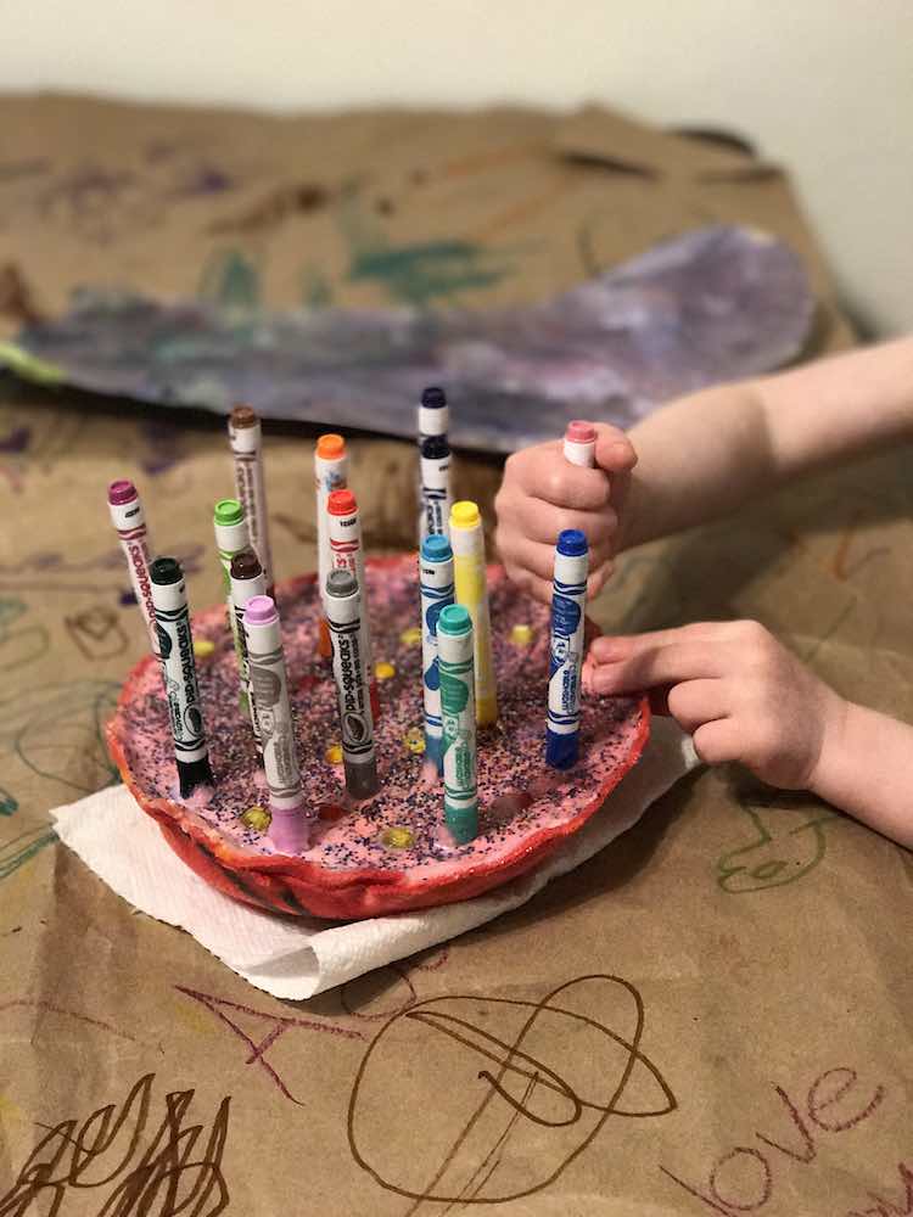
How far away does the black marker at 180,674 sit from the point where this was shot? -> 708 mm.
What's the camera depth reading for the paper towel? -> 709 mm.
What's the camera depth reading for the green marker at 459,722? -> 684 mm.
